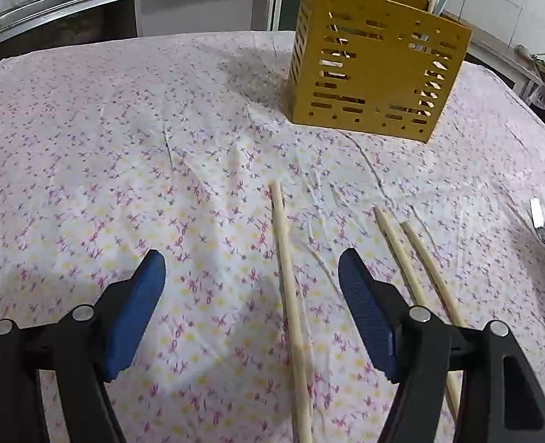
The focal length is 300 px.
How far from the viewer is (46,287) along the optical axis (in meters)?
0.140

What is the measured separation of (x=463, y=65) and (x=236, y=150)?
586 mm

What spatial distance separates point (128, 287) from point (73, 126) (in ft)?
0.724

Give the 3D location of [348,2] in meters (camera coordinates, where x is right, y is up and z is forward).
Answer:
(0.062, 0.162, 0.176)

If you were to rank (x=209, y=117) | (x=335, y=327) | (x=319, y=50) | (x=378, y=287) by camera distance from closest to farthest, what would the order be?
(x=378, y=287), (x=335, y=327), (x=319, y=50), (x=209, y=117)

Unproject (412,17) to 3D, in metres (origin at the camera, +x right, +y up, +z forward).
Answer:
(0.119, 0.159, 0.181)

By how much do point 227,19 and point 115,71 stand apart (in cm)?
96.1

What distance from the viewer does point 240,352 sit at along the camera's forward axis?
0.478 ft

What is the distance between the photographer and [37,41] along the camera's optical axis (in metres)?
0.541

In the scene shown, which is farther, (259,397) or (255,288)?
(255,288)

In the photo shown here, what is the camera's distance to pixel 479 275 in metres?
0.191

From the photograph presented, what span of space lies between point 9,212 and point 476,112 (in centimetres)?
56.7

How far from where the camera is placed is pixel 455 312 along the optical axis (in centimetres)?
17.0

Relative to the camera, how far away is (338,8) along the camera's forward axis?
0.594 feet

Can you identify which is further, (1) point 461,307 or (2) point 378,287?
(1) point 461,307

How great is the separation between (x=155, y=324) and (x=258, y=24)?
1.332 meters

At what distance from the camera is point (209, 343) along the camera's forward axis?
14.6 cm

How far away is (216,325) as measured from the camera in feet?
0.499

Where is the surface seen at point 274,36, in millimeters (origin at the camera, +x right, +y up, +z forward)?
(8, 283, 397)

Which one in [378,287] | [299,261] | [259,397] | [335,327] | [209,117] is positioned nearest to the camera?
[378,287]

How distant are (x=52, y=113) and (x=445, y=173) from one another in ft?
1.330

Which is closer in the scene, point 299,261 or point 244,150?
point 299,261

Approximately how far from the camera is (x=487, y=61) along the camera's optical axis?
81.3 cm
